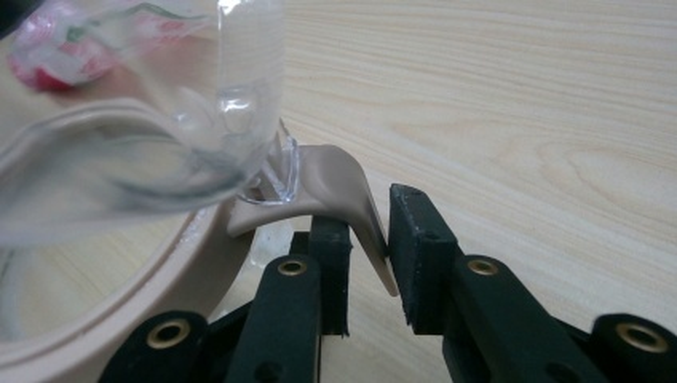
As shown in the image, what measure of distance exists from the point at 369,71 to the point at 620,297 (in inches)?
7.09

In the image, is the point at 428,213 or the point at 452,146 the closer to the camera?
the point at 428,213

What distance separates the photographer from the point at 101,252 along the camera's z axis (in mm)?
193

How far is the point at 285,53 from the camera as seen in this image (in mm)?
267

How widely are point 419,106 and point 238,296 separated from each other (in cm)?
14.2

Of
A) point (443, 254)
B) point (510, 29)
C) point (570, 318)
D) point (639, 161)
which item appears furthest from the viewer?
point (510, 29)

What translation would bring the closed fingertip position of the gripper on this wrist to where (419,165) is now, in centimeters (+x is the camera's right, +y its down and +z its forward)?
(3.3, -2.0, 6.7)

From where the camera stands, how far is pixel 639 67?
18.4 cm

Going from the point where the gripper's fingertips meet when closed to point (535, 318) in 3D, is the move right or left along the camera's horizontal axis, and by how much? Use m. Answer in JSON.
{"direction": "right", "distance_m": 0.023}

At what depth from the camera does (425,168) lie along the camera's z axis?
177 millimetres

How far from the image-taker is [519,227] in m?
0.148

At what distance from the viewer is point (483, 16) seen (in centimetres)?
24.0

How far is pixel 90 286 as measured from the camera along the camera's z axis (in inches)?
7.13

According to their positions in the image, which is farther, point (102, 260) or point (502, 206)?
point (102, 260)

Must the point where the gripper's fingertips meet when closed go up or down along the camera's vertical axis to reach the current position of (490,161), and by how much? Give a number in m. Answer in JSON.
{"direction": "up", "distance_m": 0.021}

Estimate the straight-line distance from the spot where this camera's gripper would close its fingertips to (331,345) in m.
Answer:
0.062

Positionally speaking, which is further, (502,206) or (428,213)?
(502,206)

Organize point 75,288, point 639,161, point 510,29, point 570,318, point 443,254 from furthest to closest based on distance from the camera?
point 510,29
point 75,288
point 639,161
point 570,318
point 443,254

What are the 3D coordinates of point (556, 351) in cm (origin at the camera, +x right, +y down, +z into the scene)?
(3.1, 2.3, 4.9)

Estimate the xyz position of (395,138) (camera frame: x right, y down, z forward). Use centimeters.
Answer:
(3.2, -3.0, 19.3)

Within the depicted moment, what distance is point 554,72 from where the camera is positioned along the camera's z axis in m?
0.195

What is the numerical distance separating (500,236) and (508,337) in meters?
0.105

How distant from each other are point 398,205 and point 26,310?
0.692 ft

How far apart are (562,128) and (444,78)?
0.072 meters

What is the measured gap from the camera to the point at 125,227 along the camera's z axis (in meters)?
0.199

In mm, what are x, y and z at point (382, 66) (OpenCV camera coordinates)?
(30, -84, 233)
